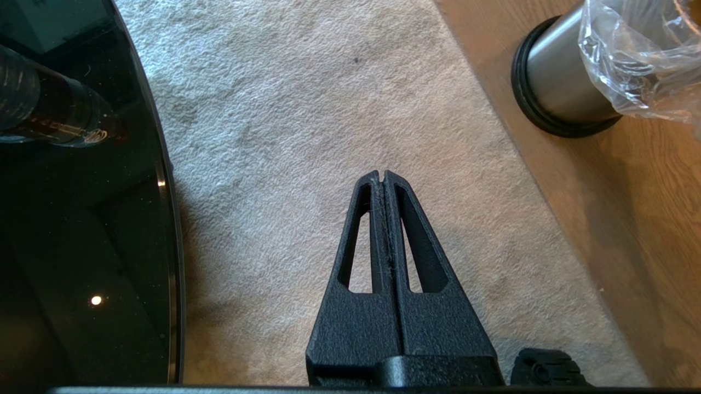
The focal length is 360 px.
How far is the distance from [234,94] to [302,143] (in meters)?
0.158

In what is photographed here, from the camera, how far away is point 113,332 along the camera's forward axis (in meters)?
0.210

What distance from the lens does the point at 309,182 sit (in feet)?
2.171

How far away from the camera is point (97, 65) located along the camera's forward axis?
218 millimetres

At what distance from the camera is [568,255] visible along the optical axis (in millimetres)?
666

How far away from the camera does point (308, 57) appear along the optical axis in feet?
2.211

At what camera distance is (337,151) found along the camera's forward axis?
26.22 inches

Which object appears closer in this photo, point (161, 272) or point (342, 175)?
point (161, 272)

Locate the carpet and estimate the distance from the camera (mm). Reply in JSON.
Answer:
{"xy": [306, 109], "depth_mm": 668}

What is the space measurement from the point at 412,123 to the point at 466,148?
11.2 cm

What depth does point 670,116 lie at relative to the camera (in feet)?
1.212

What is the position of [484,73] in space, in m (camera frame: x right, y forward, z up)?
(0.256, 0.682, 0.252)

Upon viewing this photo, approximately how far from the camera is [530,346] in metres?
0.654

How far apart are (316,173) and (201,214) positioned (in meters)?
0.223

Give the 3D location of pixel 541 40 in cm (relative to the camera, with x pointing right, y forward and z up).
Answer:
(33.8, 62.9, 29.1)

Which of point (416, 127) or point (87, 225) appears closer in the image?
point (87, 225)

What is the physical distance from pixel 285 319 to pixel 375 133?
1.244 ft
